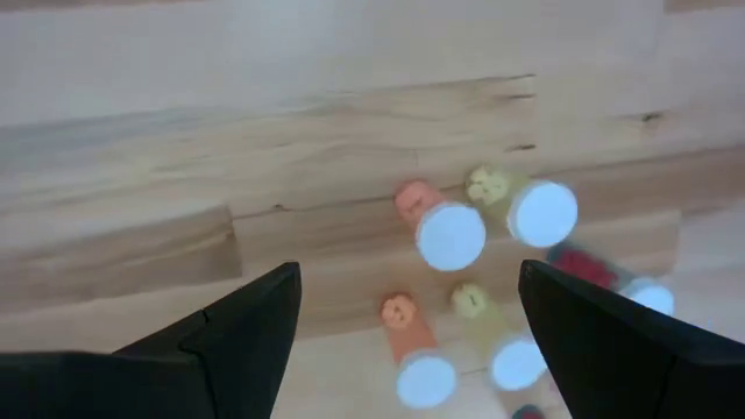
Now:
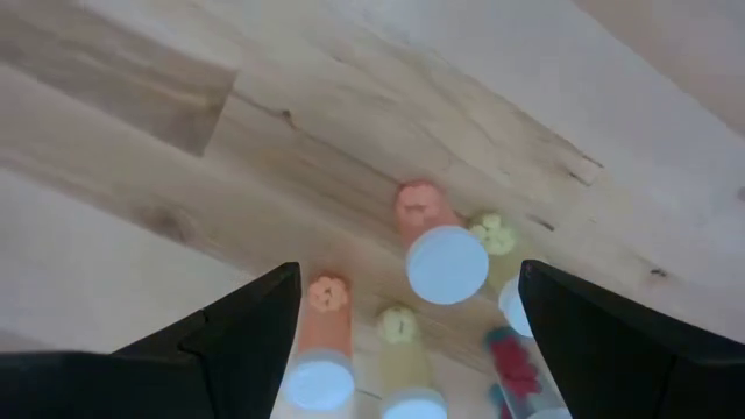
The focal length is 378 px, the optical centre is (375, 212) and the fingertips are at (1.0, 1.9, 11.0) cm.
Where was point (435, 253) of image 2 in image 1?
[435, 233]
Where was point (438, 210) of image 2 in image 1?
[429, 197]
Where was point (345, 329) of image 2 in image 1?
[425, 329]
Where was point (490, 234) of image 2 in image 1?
[485, 185]
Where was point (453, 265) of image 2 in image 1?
[454, 233]
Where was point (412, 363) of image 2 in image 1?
[491, 322]
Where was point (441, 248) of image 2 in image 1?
[436, 227]
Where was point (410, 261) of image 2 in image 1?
[421, 250]
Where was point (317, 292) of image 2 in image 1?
[389, 315]
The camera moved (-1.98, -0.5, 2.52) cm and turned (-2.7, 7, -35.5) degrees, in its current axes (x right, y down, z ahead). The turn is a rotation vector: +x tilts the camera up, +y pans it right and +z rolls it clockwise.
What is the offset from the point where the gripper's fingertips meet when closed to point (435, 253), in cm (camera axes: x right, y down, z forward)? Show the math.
In image 1: (435, 233)
Lens distortion: small
With the camera's turn undone = (435, 233) rotated by (2.7, -7, 35.5) degrees = (373, 233)
Disparity in x = 373 - 435 = -62 px
Pixels from centre = 373 - 375 = -2 px
Depth = (focal length * move right - pixels from centre * move ahead) / disparity = (378 * (-1.98) - (-2) * 2.52) / (-62) = (-748.44 - (-5.04)) / (-62) = -743.4 / (-62) = 12.0 cm
Right of the camera = (x - centre x) * depth / focal length = (435 - 375) * 12.0 / 378 = 1.9 cm
Down from the camera = (y - centre y) * depth / focal length = (253 - 212) * 12.0 / 378 = 1.3 cm
Offset = (right, down, depth) - fingertips = (1.9, 1.3, 12.0) - (1.0, 1.9, 11.0) = (0.9, -0.6, 1.0) cm
Would the fingertips close on that exact spot? maybe
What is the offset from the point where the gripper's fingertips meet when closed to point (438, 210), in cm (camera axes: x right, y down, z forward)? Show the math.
In image 1: (429, 197)
Lens distortion: small
With the camera's turn undone = (429, 197) rotated by (2.7, -7, 35.5) degrees = (389, 201)
Disparity in x = 389 - 438 = -49 px
Pixels from centre = 389 - 375 = 14 px
Depth = (focal length * move right - pixels from centre * move ahead) / disparity = (378 * (-1.98) - 14 * 2.52) / (-49) = (-748.44 - 35.28) / (-49) = -783.72 / (-49) = 16.0 cm
Right of the camera = (x - centre x) * depth / focal length = (438 - 375) * 16.0 / 378 = 2.7 cm
Down from the camera = (y - centre y) * depth / focal length = (210 - 212) * 16.0 / 378 = -0.1 cm
Offset = (right, down, depth) - fingertips = (2.7, -0.1, 16.0) - (1.0, 1.9, 11.0) = (1.7, -2.0, 5.0) cm
Would the fingertips close on that exact spot? no
